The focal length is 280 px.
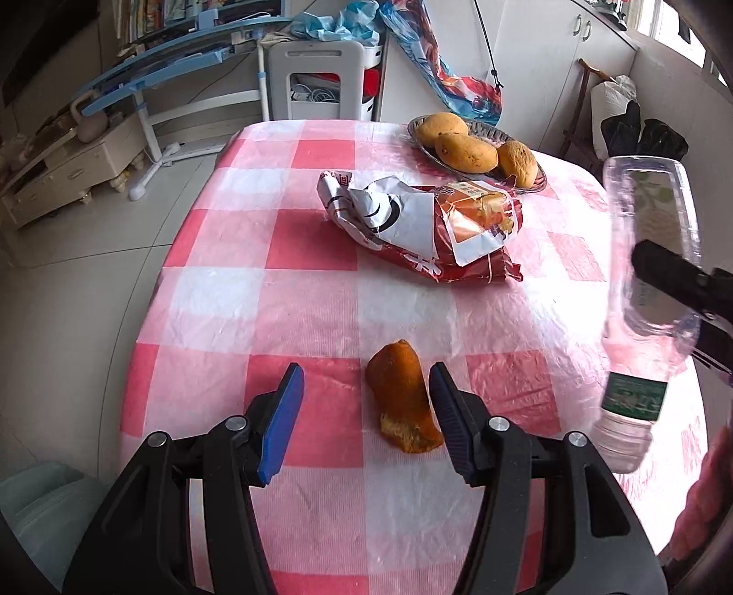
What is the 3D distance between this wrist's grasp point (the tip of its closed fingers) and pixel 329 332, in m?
0.03

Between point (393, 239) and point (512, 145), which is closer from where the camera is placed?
point (393, 239)

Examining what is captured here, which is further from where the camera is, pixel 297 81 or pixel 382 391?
pixel 297 81

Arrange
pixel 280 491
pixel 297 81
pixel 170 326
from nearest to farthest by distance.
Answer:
pixel 280 491
pixel 170 326
pixel 297 81

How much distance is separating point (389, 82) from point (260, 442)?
112.1 centimetres

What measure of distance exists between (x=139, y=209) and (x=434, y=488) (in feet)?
4.07

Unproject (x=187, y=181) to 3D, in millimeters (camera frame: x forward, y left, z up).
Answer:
(903, 712, 466)

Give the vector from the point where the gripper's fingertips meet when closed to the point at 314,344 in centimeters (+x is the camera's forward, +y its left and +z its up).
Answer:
(0.9, 2.5, 1.1)

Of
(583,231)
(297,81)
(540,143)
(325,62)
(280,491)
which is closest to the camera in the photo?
(280,491)

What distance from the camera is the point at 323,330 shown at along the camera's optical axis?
14.4cm

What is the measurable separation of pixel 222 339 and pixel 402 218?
0.11m

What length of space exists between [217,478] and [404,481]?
8.5cm

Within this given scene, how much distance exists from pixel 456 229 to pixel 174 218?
0.98m

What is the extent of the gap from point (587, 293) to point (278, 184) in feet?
0.87

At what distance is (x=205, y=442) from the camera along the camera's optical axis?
0.208 feet

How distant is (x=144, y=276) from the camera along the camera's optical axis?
0.65 m

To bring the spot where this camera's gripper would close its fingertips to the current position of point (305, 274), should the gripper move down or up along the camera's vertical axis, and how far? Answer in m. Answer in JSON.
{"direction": "up", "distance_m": 0.048}

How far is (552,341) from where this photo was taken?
0.15 m

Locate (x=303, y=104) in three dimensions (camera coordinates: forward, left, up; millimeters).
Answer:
(846, 227, 712)

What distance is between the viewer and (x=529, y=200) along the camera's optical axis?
9.18 inches

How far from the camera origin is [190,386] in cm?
11.8

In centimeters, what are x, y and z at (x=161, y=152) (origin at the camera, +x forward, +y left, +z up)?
(94.4, 96.5, 68.9)

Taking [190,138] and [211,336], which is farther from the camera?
[190,138]

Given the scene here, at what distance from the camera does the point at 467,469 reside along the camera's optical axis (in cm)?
6.4

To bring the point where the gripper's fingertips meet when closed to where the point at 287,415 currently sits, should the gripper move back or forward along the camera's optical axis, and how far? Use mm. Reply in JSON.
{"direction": "back", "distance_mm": 36}

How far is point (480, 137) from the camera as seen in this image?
0.832ft

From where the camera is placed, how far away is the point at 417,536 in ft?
0.29
